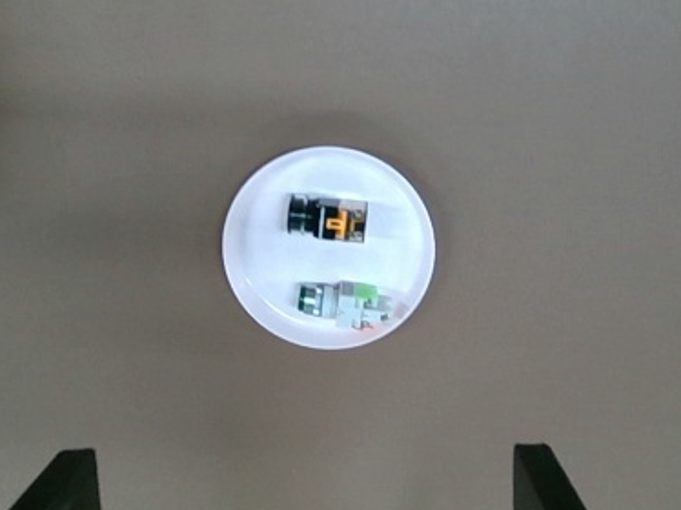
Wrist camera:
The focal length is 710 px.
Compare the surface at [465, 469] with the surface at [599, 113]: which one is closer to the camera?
surface at [599, 113]

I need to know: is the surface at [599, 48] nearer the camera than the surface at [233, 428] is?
yes

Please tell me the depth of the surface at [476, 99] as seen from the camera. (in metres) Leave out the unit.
0.583

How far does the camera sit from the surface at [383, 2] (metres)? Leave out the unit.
0.561

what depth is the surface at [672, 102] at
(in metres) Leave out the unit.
0.577

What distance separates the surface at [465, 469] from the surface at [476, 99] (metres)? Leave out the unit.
0.358

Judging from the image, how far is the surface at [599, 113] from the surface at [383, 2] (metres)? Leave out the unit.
0.204

